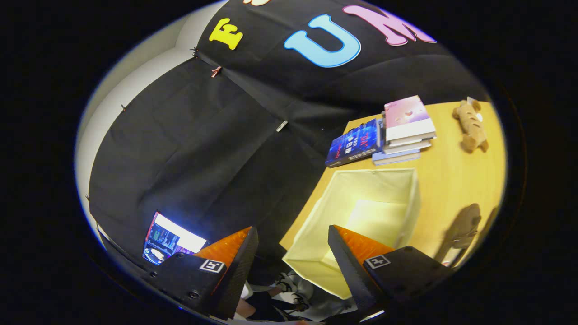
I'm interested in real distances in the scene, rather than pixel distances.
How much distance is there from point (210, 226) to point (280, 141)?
2.667ft

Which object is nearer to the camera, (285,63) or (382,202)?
(382,202)

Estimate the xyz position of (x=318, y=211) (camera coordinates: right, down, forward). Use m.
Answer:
(0.058, 0.114, 0.330)

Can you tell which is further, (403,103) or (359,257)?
(403,103)

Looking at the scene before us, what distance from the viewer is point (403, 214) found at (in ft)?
0.94

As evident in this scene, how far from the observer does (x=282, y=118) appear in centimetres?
100.9

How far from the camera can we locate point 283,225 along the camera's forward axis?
96.1 cm

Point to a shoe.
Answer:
(289, 297)

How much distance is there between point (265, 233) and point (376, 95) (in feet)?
3.81

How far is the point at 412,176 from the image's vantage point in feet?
0.69

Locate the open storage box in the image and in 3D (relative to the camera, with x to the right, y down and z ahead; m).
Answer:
[361,216], at (0.204, 0.168, 0.392)

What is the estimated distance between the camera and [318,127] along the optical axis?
1023mm

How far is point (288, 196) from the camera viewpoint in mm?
995

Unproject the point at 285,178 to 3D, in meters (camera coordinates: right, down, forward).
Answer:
(-0.055, 0.079, 1.002)

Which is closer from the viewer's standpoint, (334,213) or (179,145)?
(334,213)

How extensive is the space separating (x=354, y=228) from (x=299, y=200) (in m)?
0.66

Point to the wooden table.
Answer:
[460, 180]

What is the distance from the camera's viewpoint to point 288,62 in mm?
616

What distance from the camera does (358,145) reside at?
0.52 m

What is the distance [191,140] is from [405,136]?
105.1 cm
